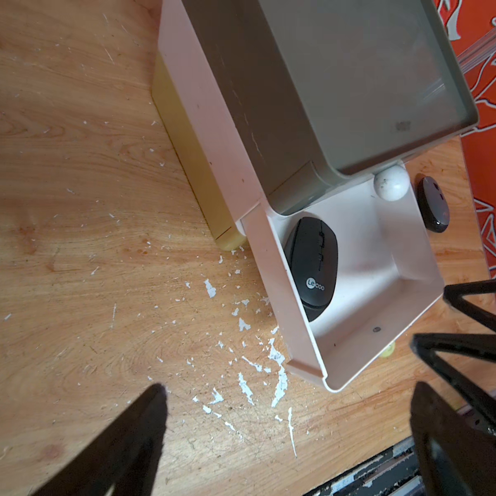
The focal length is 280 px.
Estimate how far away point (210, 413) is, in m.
0.292
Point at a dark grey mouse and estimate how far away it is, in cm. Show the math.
Position in the image: (310, 249)
Endpoints: (301, 219), (329, 302)
Size in pixels = √((329 - 301)² + (302 - 219)²) = 88 px
Physical size ≈ 8.2 cm
Depth = focal length × physical size / size in pixels = 280 × 8.2 / 88 = 26.1 cm
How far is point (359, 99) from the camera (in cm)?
17.9
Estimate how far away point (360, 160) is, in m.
0.169
